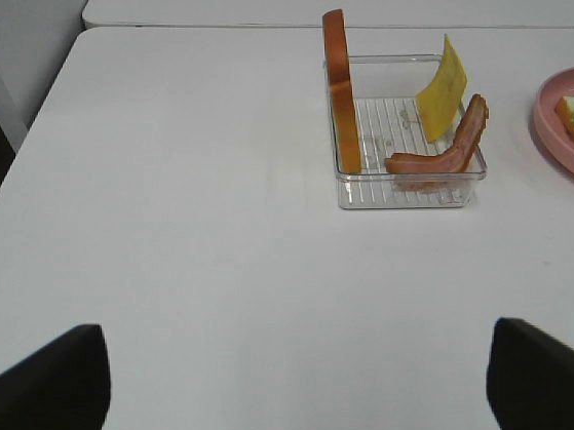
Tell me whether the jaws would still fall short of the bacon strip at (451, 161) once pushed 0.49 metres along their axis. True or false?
false

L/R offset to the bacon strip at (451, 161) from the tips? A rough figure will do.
right: 0.15 metres

